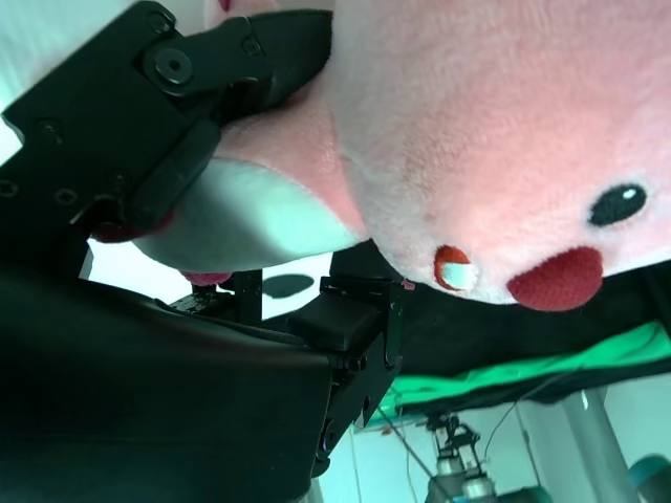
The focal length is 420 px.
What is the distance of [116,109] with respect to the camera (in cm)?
6.5

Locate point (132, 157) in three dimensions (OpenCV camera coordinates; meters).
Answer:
(-0.033, -0.016, 0.066)

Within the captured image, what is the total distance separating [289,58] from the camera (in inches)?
2.94

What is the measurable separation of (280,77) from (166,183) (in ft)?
0.092

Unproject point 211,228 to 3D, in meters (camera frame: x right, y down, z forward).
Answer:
(-0.025, -0.005, 0.081)

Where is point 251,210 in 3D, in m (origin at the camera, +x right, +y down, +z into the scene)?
(-0.016, -0.008, 0.077)

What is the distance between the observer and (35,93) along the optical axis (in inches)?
2.43

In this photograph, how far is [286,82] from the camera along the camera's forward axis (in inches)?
2.96

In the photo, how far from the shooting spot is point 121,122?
65mm

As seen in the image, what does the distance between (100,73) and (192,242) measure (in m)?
0.033

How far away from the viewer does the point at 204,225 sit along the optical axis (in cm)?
8.1

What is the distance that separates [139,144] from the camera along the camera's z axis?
6.7cm

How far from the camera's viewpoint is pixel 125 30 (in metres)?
0.067

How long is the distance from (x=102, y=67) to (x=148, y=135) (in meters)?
0.012

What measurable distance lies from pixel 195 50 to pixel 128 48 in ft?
0.034

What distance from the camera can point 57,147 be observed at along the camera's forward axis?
62mm
